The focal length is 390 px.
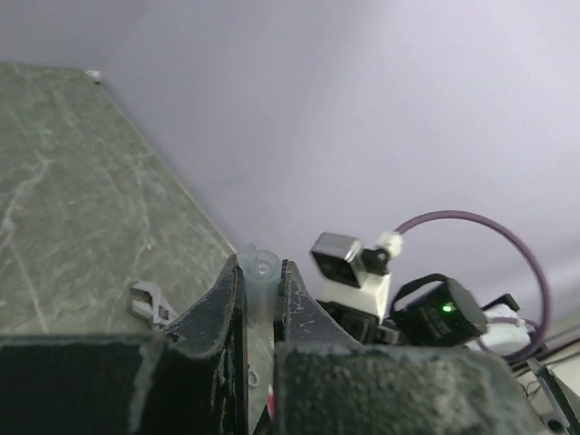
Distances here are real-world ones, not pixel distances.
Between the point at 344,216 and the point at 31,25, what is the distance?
25.09 inches

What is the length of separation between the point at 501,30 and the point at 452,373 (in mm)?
772

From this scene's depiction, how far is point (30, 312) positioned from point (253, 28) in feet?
1.995

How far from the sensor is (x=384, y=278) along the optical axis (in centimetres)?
32.1

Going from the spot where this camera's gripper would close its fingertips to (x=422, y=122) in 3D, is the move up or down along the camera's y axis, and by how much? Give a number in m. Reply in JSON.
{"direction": "up", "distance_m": 0.192}

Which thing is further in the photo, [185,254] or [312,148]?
[312,148]

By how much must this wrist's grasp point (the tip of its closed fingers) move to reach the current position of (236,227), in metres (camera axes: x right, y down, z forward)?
(-0.111, 0.003, 0.728)

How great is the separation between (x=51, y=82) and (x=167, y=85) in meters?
0.217

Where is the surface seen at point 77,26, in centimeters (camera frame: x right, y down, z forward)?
(-37.9, -34.0, 68.8)

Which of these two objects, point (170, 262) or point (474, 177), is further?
point (474, 177)

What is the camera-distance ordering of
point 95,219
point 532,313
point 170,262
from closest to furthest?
point 95,219, point 170,262, point 532,313

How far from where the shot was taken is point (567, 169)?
2.239ft

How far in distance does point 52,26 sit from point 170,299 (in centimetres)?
50.0

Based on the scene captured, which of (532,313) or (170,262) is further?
(532,313)

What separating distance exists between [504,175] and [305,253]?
41.2cm

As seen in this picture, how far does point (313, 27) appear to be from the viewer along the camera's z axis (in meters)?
0.721

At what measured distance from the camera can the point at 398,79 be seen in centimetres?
71.0

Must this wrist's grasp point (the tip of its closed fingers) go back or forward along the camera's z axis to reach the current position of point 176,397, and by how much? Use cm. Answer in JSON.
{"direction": "back", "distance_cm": 11.0}

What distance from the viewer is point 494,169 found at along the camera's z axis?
71.2 cm

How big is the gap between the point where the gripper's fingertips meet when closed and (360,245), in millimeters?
175

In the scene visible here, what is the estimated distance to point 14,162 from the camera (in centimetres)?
53.2

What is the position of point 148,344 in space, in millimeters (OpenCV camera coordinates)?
(-12, 11, 34)

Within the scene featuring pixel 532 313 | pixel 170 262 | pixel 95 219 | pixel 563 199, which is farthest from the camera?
pixel 532 313

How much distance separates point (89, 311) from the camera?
1.602ft

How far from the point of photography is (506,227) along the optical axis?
73.7 centimetres

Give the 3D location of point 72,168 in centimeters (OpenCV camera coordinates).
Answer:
(-34.5, -7.8, 61.1)

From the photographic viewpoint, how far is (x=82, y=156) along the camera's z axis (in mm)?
644
